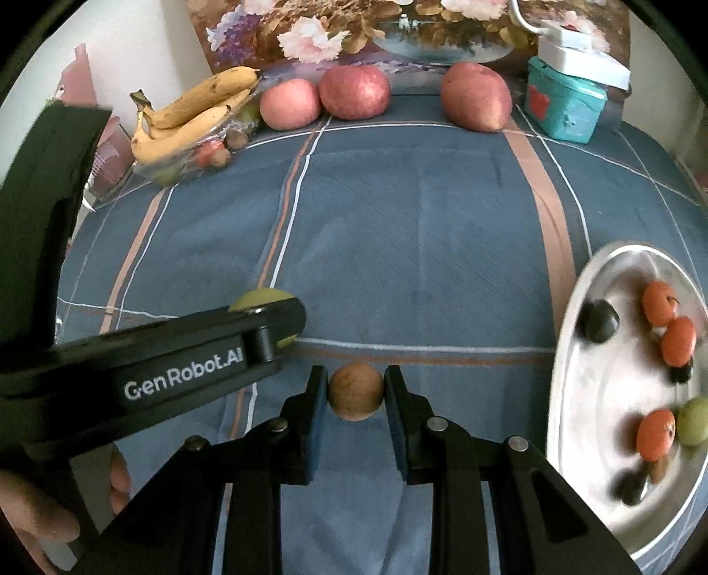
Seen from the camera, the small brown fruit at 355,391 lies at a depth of 106 millimeters.
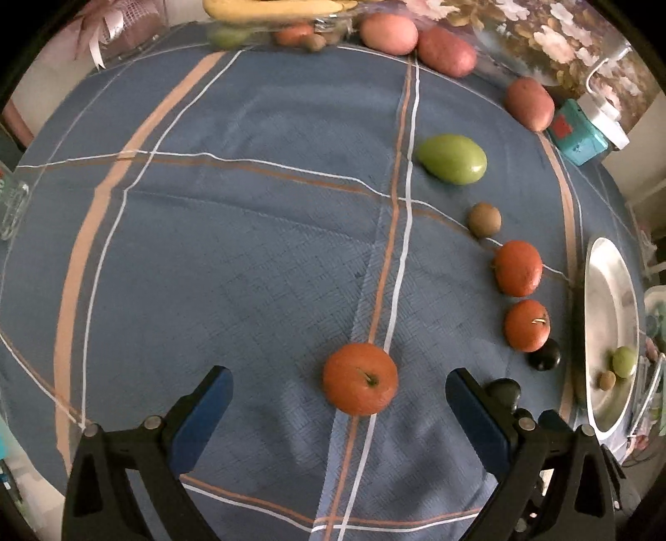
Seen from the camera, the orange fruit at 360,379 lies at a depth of 106 millimeters.
